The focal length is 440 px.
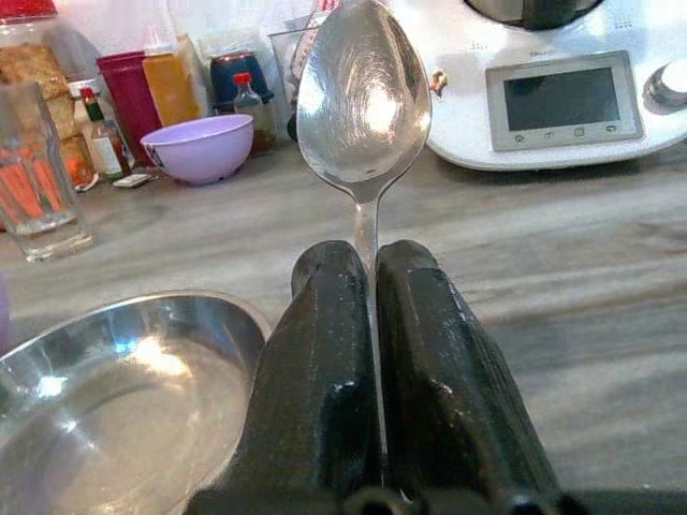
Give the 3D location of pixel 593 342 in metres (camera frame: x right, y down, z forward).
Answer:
(0.118, 0.043, 0.202)

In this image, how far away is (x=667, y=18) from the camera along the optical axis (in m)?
0.370

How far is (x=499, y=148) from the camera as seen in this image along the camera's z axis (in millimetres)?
376

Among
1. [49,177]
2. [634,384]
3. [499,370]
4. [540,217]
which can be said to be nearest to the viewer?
[499,370]

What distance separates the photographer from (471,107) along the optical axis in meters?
0.390

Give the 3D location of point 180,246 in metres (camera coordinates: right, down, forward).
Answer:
(-0.141, -0.004, 0.379)

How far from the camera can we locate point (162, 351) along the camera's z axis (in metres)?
0.220

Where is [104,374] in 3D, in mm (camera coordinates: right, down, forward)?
(-121, 63, 220)

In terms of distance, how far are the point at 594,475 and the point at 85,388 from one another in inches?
8.84

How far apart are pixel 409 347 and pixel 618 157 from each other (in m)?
0.376

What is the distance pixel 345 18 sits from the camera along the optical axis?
0.418 ft

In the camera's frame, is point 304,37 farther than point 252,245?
Yes

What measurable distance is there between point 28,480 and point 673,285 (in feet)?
1.043

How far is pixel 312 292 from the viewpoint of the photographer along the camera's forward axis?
0.075m

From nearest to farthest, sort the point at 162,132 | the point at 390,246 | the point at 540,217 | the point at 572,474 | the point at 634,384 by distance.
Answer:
1. the point at 390,246
2. the point at 572,474
3. the point at 634,384
4. the point at 540,217
5. the point at 162,132

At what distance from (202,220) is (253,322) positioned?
0.834 feet

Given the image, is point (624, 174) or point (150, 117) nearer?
point (624, 174)

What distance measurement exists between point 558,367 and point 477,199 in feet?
0.676

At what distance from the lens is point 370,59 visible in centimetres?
12.3

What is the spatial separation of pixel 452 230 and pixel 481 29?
213 millimetres

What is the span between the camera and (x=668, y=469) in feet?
0.477

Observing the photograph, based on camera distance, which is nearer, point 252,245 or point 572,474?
point 572,474

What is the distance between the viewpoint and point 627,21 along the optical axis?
377mm
